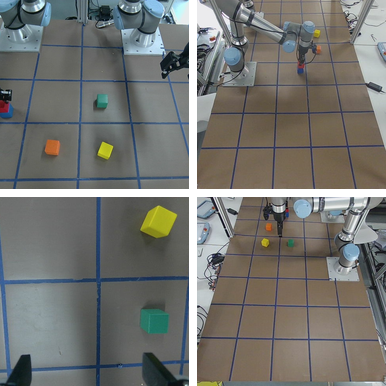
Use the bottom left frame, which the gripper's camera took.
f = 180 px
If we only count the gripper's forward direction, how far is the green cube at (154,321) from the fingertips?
Around 10.8 inches forward.
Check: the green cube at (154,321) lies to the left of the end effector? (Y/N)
N
